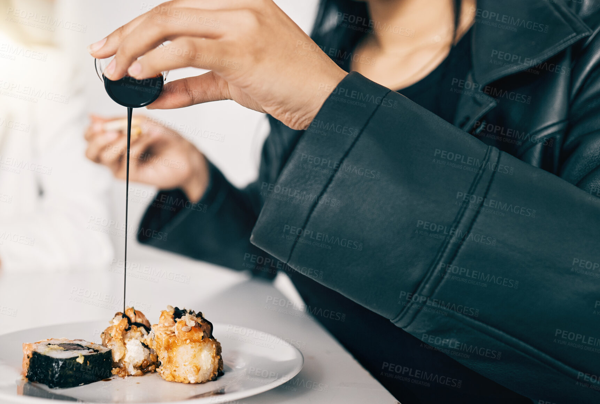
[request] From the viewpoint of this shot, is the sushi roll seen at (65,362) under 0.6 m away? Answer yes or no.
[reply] yes
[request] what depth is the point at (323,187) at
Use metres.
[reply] 0.262
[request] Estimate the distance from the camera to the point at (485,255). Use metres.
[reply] 0.268
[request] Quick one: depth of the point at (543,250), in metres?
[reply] 0.270
